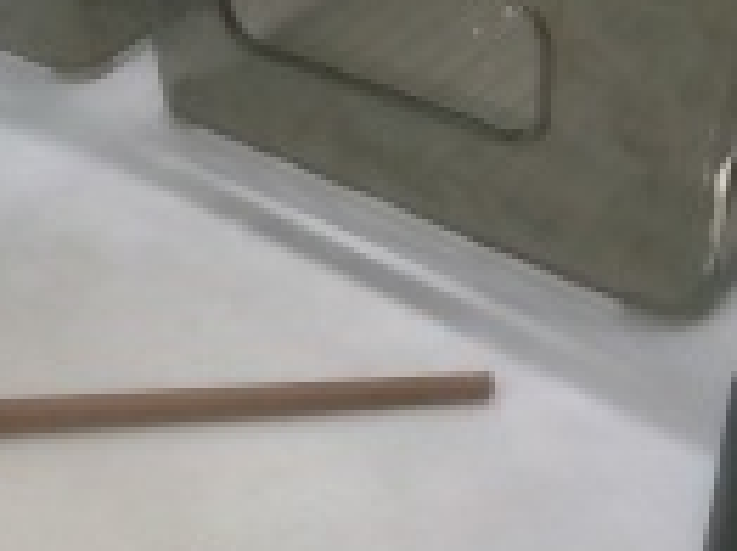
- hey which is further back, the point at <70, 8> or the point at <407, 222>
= point at <70, 8>
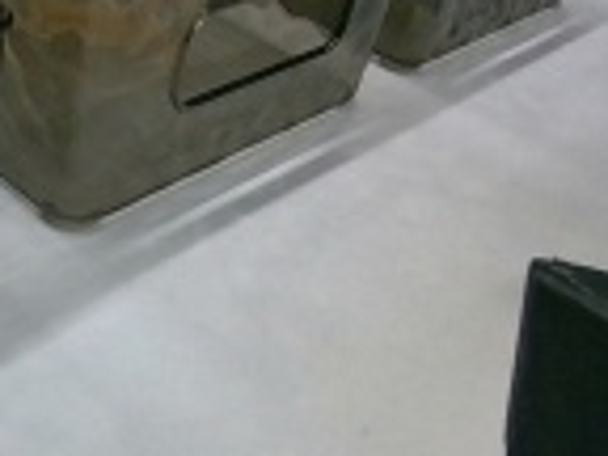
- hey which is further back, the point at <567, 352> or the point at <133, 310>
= point at <133, 310>
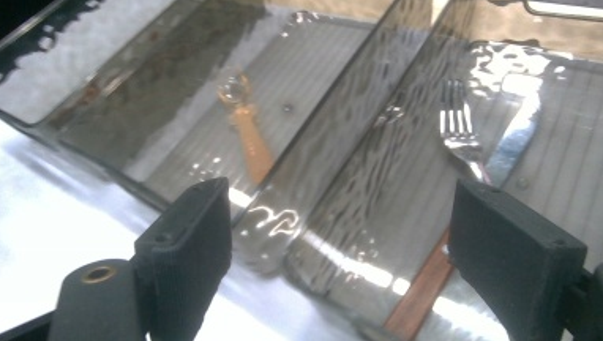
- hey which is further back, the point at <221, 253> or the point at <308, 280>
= point at <308, 280>
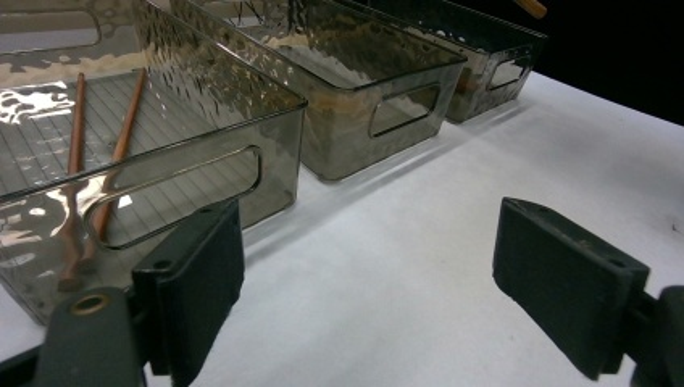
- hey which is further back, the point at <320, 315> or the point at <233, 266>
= point at <320, 315>
